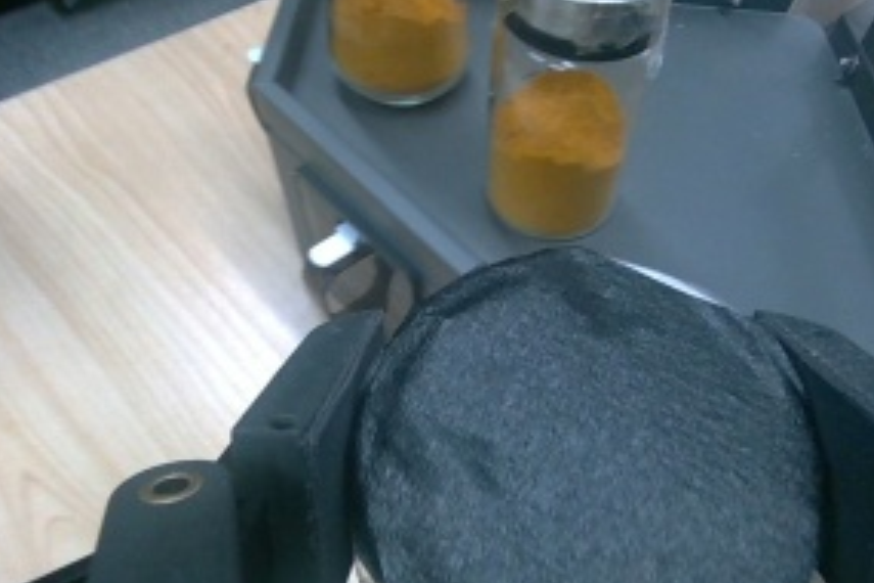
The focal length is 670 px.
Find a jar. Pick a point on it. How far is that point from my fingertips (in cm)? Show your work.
Where the fingertips would meet: pixel (561, 352), depth ≈ 11.2 cm
Jar: pixel (397, 13), depth ≈ 27.2 cm
Forward = object depth − fingertip depth = 27.2 − 11.2 = 16.0 cm
Right of the fingertips ≈ -5.4 cm
Down from the fingertips ≈ -12.9 cm
Distance = √(forward² + right² + down²) = √(16.0² + (-5.4)² + (-12.9)²) = 21.3 cm
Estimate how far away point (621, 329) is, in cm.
8.5
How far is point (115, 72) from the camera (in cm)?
50.5
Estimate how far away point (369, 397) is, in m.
0.08
